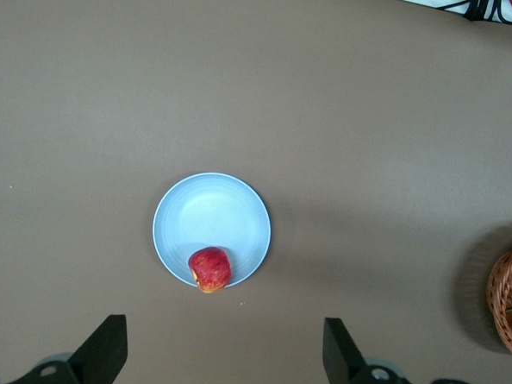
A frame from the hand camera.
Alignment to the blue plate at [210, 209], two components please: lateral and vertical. 5.3 cm left, 2.8 cm up.
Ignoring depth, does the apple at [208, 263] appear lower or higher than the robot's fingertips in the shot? Higher.
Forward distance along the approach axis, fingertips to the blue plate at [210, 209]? 42.2 cm.
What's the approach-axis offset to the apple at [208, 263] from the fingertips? 36.0 cm.
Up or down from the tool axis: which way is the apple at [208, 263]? Down.
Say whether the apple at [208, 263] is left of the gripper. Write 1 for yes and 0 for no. 1
